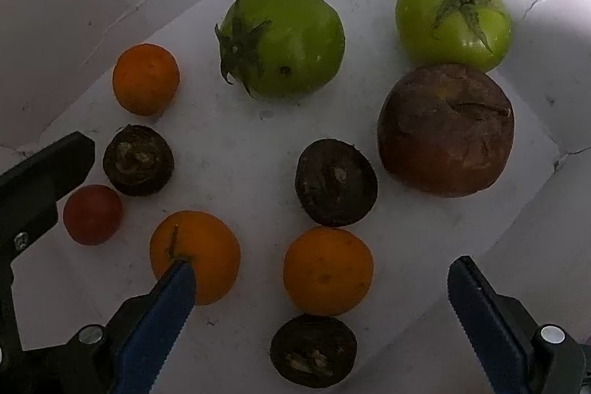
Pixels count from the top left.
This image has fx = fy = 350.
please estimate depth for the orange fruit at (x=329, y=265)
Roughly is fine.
Around 15 centimeters.
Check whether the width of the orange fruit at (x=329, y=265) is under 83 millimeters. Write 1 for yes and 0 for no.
1
